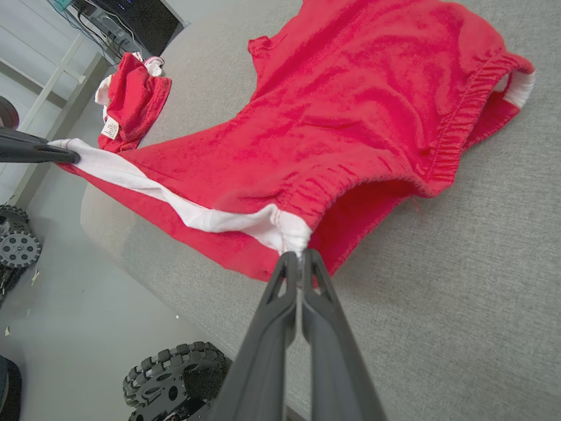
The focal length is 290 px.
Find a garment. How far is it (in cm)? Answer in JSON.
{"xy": [367, 99], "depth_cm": 20.5}
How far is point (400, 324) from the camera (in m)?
0.163
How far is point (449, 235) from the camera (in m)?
0.166
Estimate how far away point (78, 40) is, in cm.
177.4
